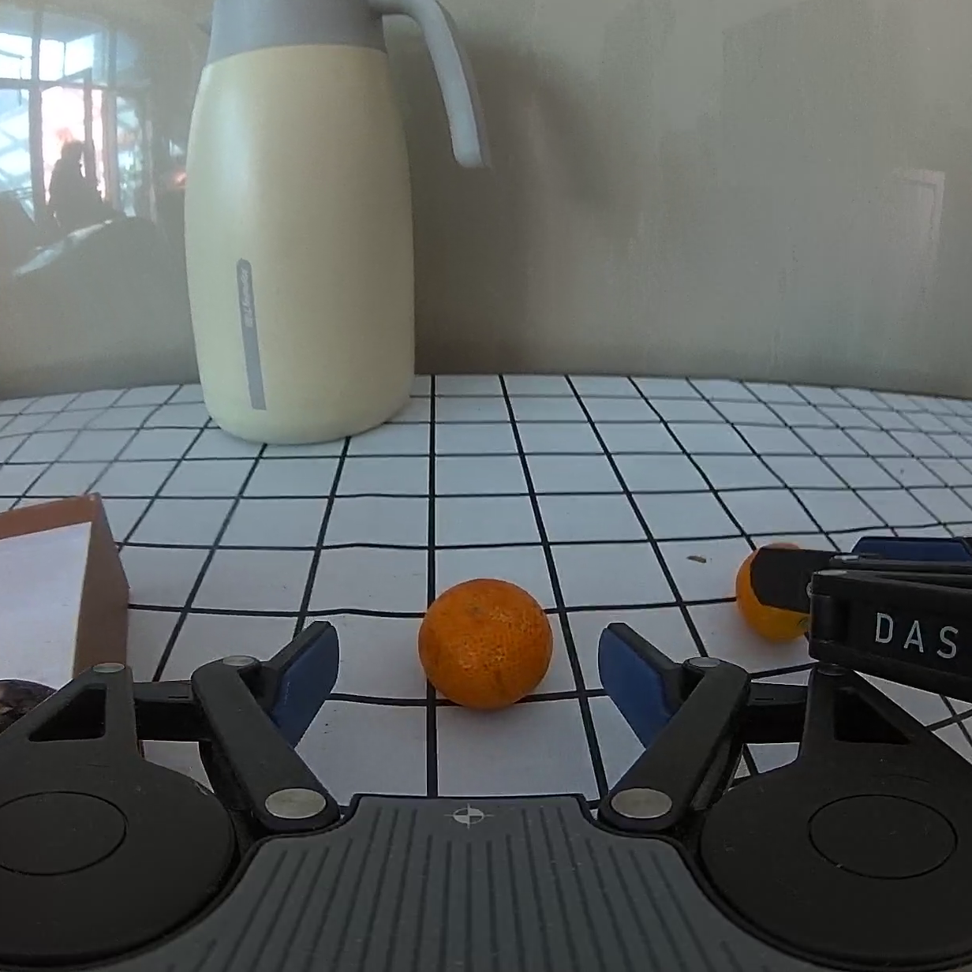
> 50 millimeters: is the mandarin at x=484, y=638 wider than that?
No.
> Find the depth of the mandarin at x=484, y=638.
160 millimeters.
